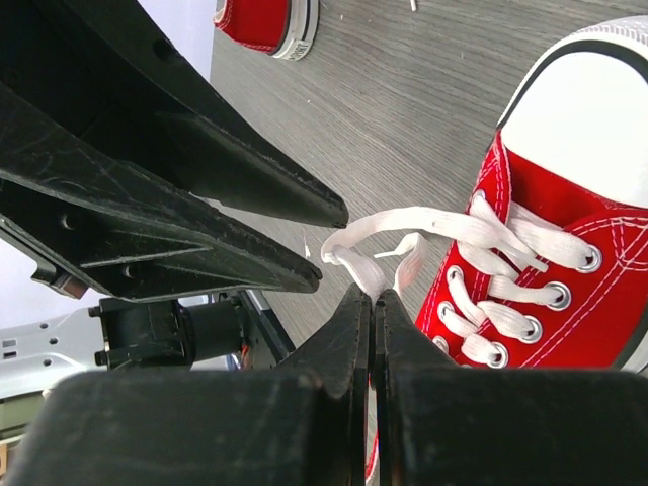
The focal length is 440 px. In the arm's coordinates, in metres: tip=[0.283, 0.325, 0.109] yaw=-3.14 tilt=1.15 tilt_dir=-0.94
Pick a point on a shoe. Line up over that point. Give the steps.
Shoe: at (271, 25)
Where the gripper would land: (461, 283)
Offset right in the picture ≈ -0.195 m
Offset up in the picture ≈ 0.169 m
Picture right, in the arm's axes = (cos(yaw), sin(yaw)) = (cos(-3.14), sin(-3.14)) = (-1.000, -0.002)
Picture up, in the arm's axes = (-sin(yaw), cos(yaw)) = (0.002, -1.000)
Move = offset right * picture right + offset up * picture up = -0.195 * (-1.000, -0.002) + 0.169 * (0.002, -1.000) = (0.195, -0.169) m
Target = tip + move = (0.283, 0.325) + (0.195, -0.169) = (0.478, 0.156) m
Distance to move = sqrt(0.195^2 + (-0.169)^2) = 0.258 m
Lined up already (within 0.02 m)? 0.258 >= 0.02, so no
